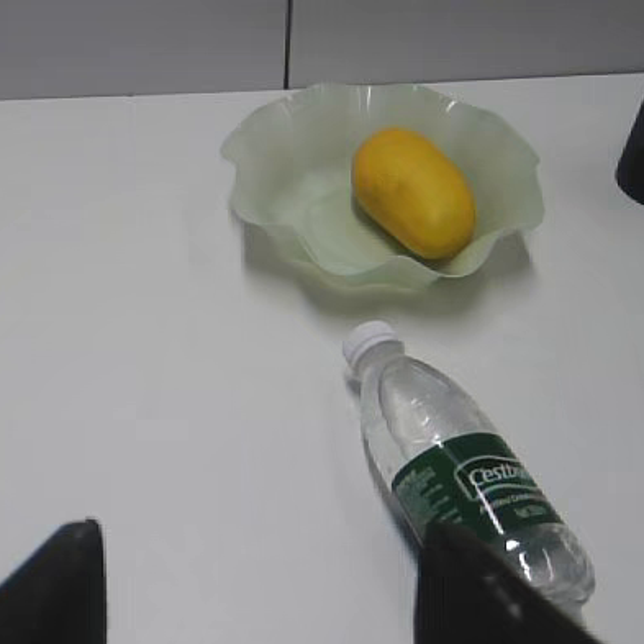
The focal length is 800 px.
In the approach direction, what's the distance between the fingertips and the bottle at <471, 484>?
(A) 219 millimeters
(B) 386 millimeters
A
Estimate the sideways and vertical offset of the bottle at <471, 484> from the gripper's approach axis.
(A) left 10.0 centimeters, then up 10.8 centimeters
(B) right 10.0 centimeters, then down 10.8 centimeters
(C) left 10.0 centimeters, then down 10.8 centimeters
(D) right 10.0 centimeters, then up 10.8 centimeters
B
